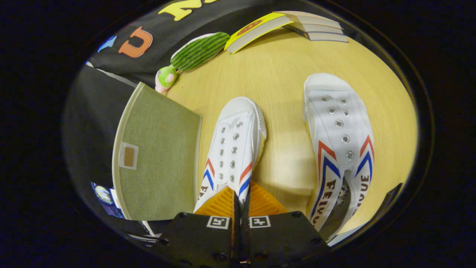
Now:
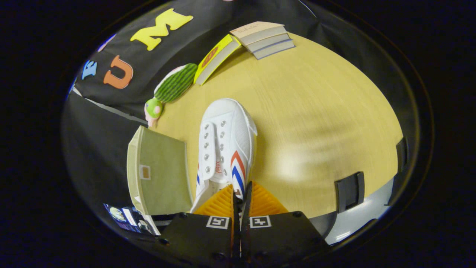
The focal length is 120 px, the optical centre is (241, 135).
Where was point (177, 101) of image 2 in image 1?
[197, 70]
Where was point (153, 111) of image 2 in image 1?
[165, 79]
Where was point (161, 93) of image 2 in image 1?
[179, 58]
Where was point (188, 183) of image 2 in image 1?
[195, 176]
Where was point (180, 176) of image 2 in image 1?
[185, 165]
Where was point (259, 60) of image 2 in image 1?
[310, 41]
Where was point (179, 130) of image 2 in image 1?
[195, 100]
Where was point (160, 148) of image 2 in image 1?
[162, 119]
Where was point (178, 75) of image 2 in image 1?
[205, 40]
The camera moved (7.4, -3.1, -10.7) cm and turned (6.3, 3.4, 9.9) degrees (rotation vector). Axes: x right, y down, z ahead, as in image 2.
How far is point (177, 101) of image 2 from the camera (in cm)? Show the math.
Match in image 1: (197, 70)
Lens distortion: too large to triangulate
Depth ≈ 54.0 cm
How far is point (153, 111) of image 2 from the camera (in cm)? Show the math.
Match in image 1: (165, 79)
Lens distortion: too large to triangulate
Depth ≈ 55.7 cm
